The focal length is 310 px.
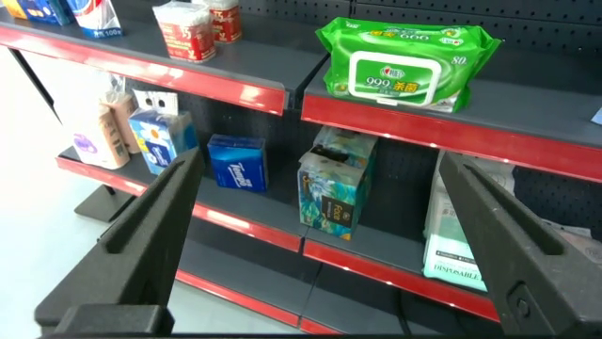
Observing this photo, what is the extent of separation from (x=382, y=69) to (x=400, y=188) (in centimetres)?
52.6

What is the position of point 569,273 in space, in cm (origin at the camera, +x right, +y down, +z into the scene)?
(6.1, 2.3, 7.1)

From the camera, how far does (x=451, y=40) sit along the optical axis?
376 millimetres

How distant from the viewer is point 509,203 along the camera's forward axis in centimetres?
9.3

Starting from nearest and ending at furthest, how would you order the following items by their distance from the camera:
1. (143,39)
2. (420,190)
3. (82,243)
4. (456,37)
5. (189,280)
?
(456,37)
(143,39)
(420,190)
(189,280)
(82,243)

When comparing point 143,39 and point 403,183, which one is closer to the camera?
point 143,39

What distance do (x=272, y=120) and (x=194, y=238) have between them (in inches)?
24.35

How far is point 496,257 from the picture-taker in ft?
0.29

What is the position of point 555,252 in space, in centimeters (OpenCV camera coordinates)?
(6.5, 2.0, 7.9)

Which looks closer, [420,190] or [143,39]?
[143,39]

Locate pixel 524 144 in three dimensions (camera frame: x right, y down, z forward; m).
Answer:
(0.287, -0.037, 0.398)

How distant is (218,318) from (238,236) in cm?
30.6

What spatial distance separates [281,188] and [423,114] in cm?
52.1

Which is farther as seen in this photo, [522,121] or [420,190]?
[420,190]

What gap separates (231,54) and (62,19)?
1.539 ft

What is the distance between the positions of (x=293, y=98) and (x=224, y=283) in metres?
0.81

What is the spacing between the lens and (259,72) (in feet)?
1.70

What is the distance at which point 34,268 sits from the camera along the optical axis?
58.66 inches

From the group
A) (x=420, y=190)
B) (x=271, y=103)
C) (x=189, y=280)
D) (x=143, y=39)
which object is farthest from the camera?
(x=189, y=280)

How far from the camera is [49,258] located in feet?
5.03

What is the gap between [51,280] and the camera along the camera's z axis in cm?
144.5

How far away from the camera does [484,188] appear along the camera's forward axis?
0.332 ft

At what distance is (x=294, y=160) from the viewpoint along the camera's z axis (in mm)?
966
